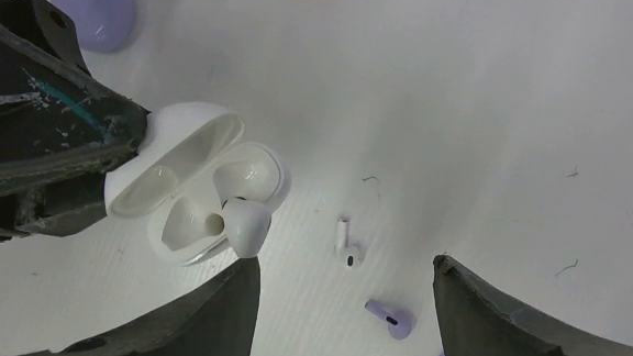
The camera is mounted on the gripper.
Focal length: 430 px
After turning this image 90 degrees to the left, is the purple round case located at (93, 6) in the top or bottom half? Bottom.
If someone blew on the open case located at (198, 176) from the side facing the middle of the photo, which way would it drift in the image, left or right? Left.
